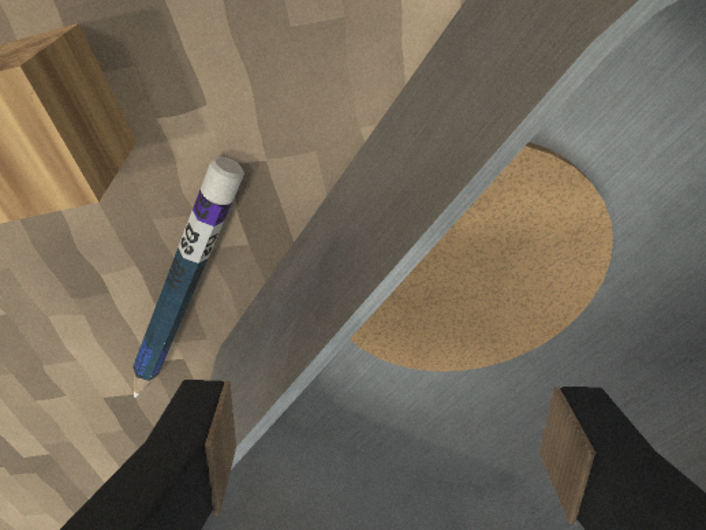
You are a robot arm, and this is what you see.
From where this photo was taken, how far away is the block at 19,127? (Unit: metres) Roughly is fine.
0.11 m
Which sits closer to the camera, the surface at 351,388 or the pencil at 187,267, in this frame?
the pencil at 187,267
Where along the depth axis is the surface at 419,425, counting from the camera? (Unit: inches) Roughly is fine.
9 in
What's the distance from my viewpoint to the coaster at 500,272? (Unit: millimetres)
171 mm
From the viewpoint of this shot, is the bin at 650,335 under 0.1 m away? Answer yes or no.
no
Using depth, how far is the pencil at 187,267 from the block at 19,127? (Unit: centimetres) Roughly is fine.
6 cm
